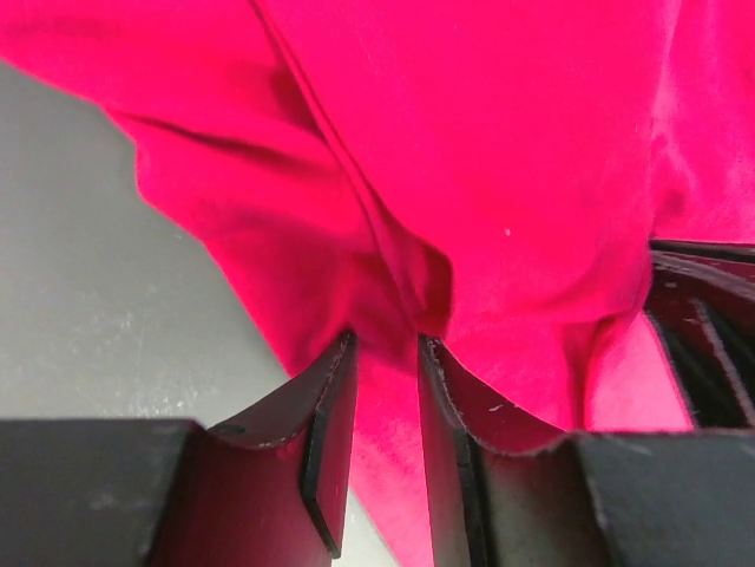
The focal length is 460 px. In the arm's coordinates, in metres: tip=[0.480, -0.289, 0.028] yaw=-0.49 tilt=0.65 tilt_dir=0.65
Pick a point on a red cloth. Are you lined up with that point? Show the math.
Red cloth: pixel (457, 170)
Spot straight below the gripper: (386, 343)
Error right in the picture ≈ 0.020 m
Error up in the picture ≈ 0.054 m
Picture right, in the arm's axes = (cos(yaw), sin(yaw)) = (cos(-0.49), sin(-0.49)) = (0.882, -0.471)
Picture up, in the arm's axes = (-sin(yaw), cos(yaw)) = (0.471, 0.882)
Move = error right × picture right + error up × picture up = 0.020 × (0.882, -0.471) + 0.054 × (0.471, 0.882) = (0.043, 0.038) m
Target = tip + move = (0.480, -0.289) + (0.043, 0.038) = (0.523, -0.251) m
Length of the move = √(0.043² + 0.038²) = 0.057 m
Lined up (within 0.02 m)? 0.057 ≥ 0.02, so no
